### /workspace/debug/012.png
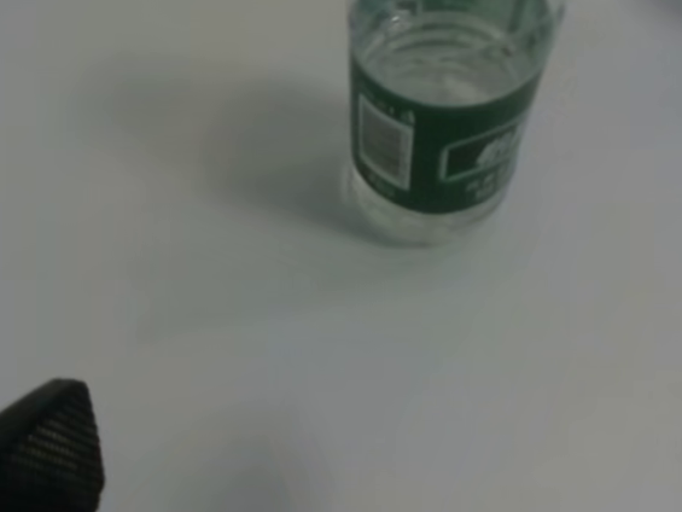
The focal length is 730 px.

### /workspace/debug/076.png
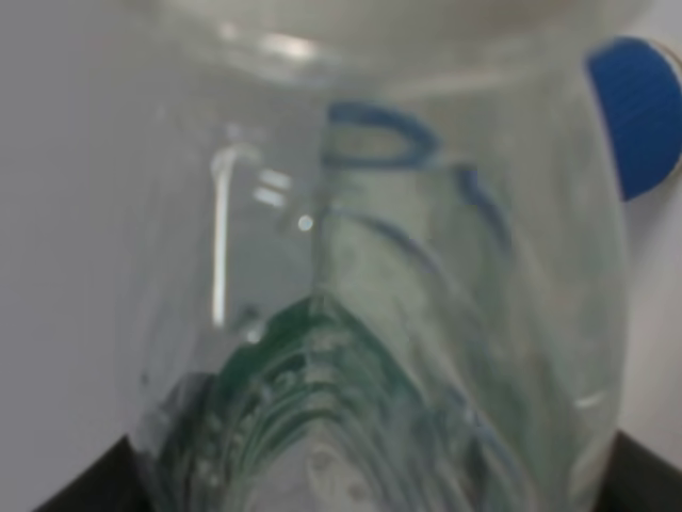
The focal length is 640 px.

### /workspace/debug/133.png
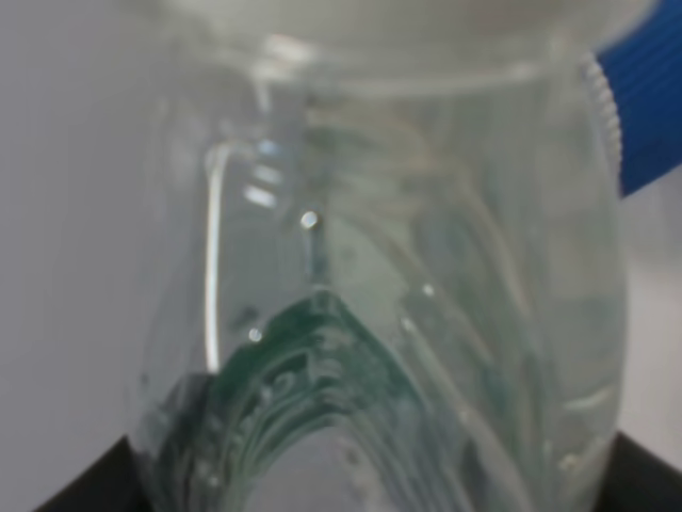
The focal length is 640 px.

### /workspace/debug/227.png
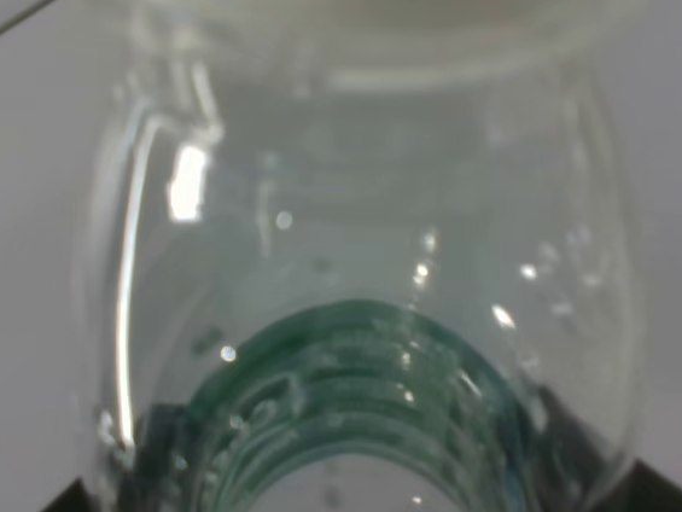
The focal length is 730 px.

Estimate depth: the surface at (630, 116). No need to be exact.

about 373 mm

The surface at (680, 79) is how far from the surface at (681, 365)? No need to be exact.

about 155 mm

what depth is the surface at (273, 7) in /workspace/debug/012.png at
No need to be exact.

about 301 mm

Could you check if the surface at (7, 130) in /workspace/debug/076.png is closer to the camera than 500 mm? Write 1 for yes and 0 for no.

1

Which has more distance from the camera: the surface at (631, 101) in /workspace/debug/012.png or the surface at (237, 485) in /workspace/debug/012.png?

the surface at (631, 101) in /workspace/debug/012.png

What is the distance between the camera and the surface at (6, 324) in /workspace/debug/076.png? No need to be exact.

about 311 mm

